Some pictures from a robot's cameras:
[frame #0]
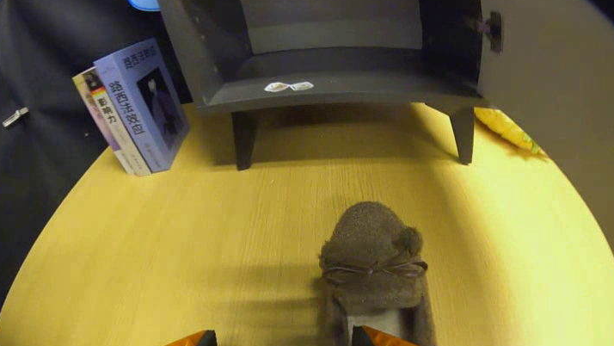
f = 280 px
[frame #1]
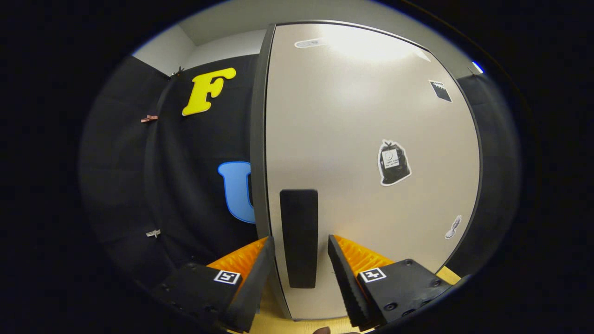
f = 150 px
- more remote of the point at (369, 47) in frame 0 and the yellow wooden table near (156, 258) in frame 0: point at (369, 47) in frame 0
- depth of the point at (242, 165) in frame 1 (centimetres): 63.1
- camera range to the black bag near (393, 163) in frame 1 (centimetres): 14.8
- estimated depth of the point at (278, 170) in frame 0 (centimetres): 40.8
